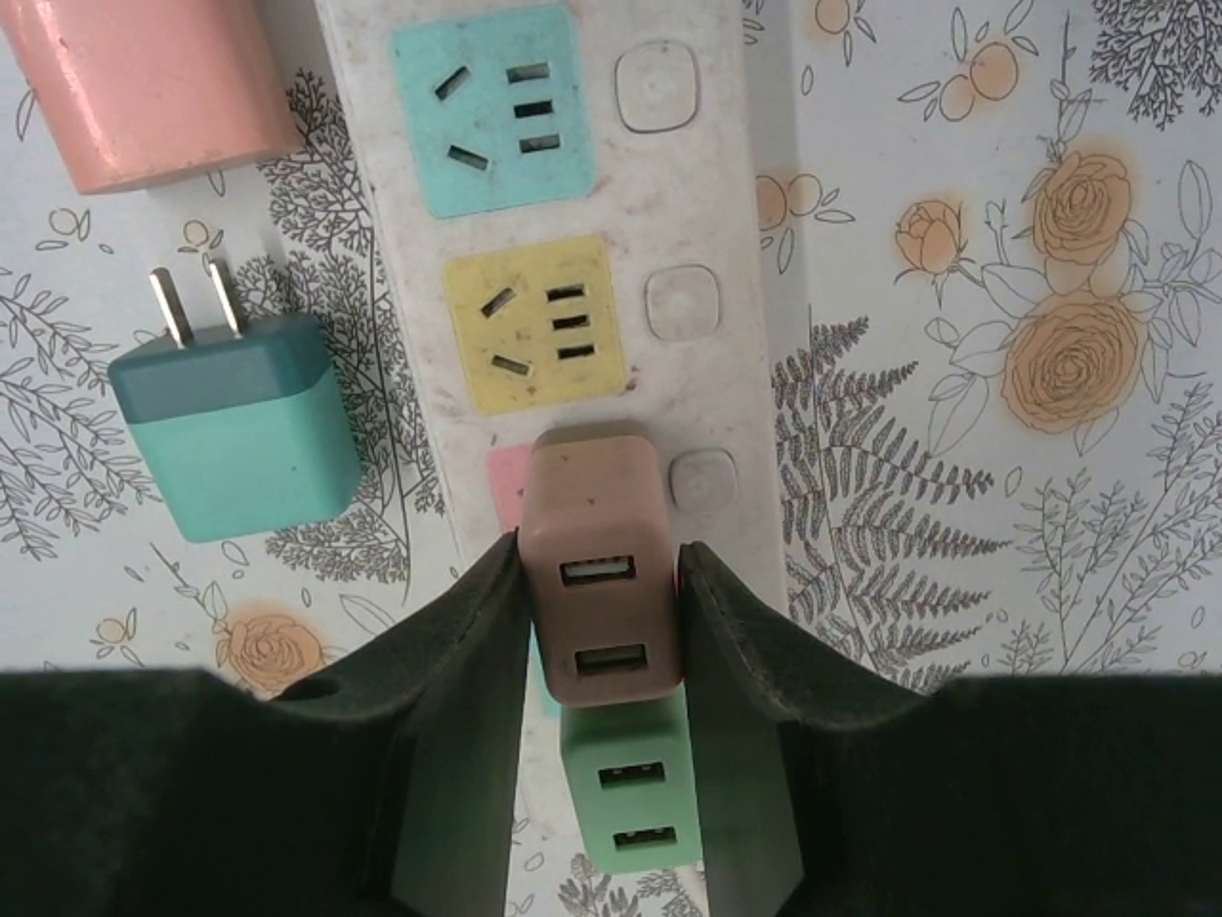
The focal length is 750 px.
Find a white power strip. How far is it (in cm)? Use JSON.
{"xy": [430, 268], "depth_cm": 15.2}
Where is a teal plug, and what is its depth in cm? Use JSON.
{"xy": [239, 430], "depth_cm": 16.4}
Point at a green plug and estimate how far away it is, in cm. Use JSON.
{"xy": [631, 803], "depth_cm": 14.7}
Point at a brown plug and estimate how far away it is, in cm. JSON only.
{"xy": [602, 621], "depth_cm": 13.1}
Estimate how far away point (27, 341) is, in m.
0.178
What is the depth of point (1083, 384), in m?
0.208
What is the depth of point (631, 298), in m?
0.158
